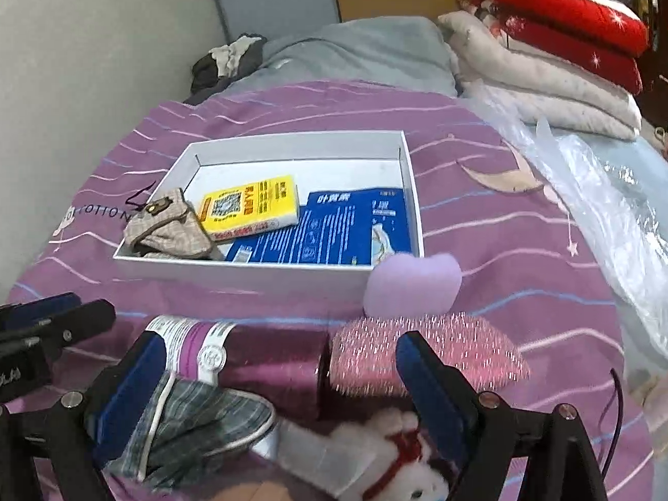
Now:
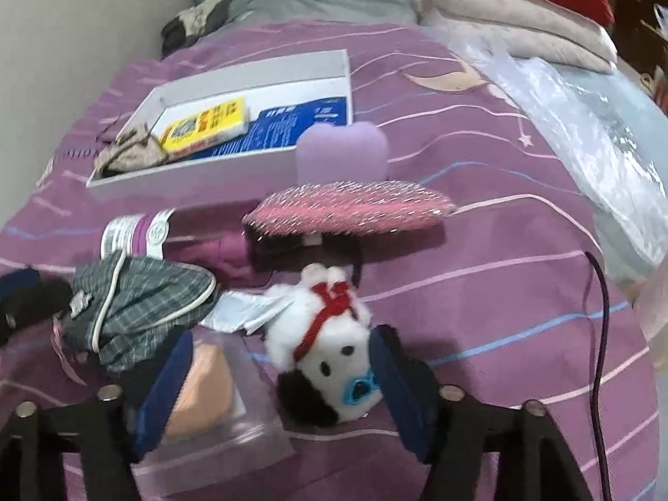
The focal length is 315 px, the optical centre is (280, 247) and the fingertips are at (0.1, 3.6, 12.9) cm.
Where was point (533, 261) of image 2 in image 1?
[573, 392]
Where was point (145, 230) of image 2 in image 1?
[197, 349]
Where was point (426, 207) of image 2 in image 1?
[503, 373]
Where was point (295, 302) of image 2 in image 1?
[368, 449]
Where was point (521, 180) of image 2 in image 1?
[572, 306]
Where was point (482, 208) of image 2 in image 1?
[541, 347]
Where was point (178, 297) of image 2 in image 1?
[234, 431]
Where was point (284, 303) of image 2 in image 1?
[357, 451]
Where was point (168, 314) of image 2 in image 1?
[222, 446]
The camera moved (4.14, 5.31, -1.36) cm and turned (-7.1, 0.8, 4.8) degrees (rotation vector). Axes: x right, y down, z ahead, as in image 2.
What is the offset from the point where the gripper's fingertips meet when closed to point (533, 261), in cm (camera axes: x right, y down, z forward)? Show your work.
In image 1: (573, 392)
Lens distortion: too large to triangulate
Estimated depth ≈ 14.0 cm
Right of the camera ≈ 14.8 cm
Down from the camera ≈ 0.8 cm
From the fingertips = (right, down, depth) - fingertips = (14.8, 0.8, 14.0) - (0.1, 3.6, 12.9) = (14.7, -2.8, 1.1) cm
If I closed now, would that point be between the fingertips? no
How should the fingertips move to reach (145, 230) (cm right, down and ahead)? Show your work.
In image 1: (197, 349)
Lens distortion: too large to triangulate
Estimated depth ≈ 19.2 cm
Right of the camera ≈ -8.8 cm
Down from the camera ≈ -1.1 cm
From the fingertips = (right, down, depth) - fingertips = (-8.8, -1.1, 19.2) - (0.1, 3.6, 12.9) = (-8.9, -4.7, 6.3) cm
If I closed now, would that point be between the fingertips? no
